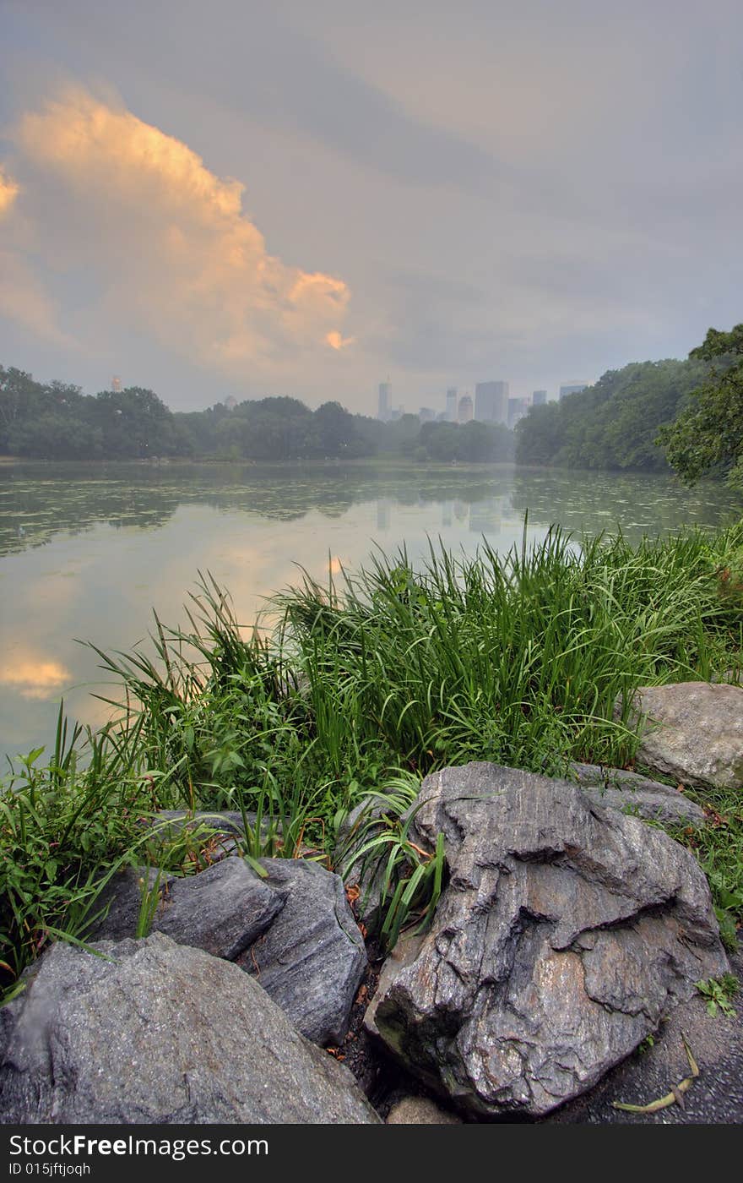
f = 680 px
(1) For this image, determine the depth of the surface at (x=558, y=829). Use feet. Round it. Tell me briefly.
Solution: It's roughly 6 ft from the lens.
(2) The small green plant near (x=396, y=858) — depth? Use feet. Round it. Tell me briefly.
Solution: Somewhere near 6 ft.
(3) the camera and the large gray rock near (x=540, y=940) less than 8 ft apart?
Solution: Yes.
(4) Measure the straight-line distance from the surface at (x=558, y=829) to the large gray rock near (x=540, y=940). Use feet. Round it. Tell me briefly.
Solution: roughly 1 ft
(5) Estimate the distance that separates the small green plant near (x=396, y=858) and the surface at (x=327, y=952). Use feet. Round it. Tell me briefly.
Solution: I'd say 1 ft.
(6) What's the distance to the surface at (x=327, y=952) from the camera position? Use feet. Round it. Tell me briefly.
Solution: The depth is 5 ft.
